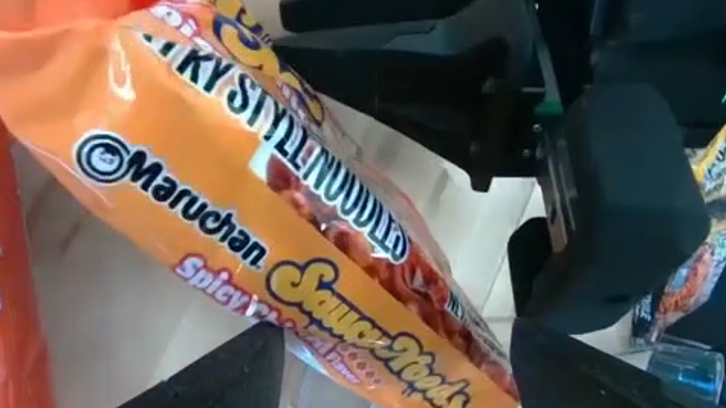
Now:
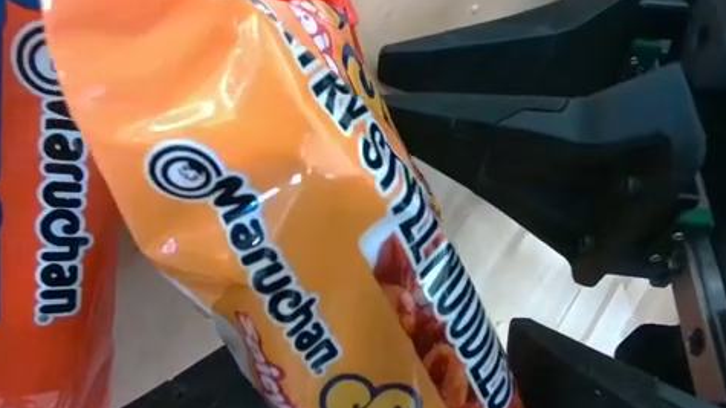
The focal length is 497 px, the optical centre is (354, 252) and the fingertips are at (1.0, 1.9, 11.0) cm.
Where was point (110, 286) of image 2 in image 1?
[25, 287]
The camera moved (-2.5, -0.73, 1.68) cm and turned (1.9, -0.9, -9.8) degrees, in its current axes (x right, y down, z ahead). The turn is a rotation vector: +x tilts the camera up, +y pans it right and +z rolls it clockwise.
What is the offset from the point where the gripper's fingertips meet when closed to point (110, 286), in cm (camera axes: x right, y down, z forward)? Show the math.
In image 1: (25, 287)
Lens distortion: small
Without the rotation = (25, 287) rotated by (-1.9, 0.9, 9.8) degrees = (33, 248)
Parallax in x = 33 − 110 = -77 px
Pixels from centre = 33 − 354 = -321 px
Depth = (focal length × move right − pixels from centre × move ahead) ÷ parallax = (497 × (-2.5) − (-321) × 1.68) ÷ (-77) = (-1242.5 − (-539.28)) ÷ (-77) = -703.22 ÷ (-77) = 9.1 cm
Right of the camera = (x − centre x) × depth ÷ focal length = (110 − 354) × 9.1 ÷ 497 = -4.5 cm
Down from the camera = (y − centre y) × depth ÷ focal length = (286 − 252) × 9.1 ÷ 497 = 0.6 cm
Offset = (right, down, depth) − fingertips = (-4.5, 0.6, 9.1) − (1.0, 1.9, 11.0) = (-5.5, -1.3, -1.9) cm
Between the fingers? no
